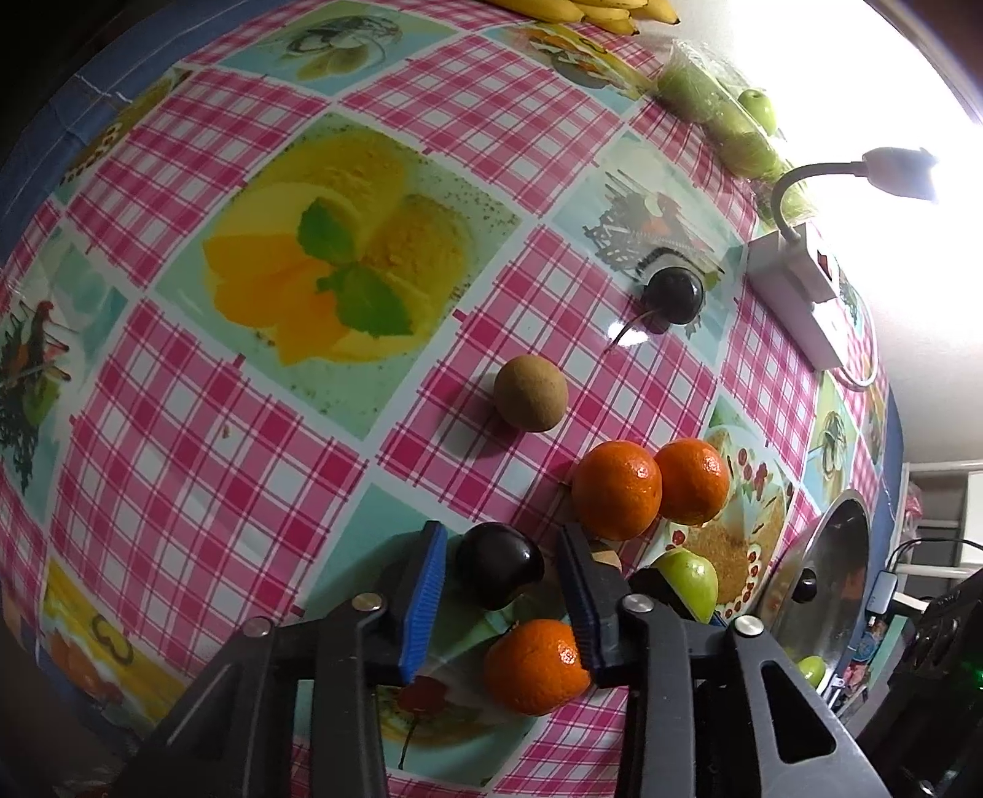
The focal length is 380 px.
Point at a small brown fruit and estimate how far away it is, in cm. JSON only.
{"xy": [530, 395], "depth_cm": 11.8}
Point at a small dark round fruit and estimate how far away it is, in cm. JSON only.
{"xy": [499, 563], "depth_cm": 11.0}
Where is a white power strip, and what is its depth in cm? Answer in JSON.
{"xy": [797, 278], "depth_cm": 16.8}
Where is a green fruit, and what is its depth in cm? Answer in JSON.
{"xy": [691, 574], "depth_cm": 12.5}
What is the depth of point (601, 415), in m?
0.15
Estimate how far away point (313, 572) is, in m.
0.11
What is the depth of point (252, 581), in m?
0.10
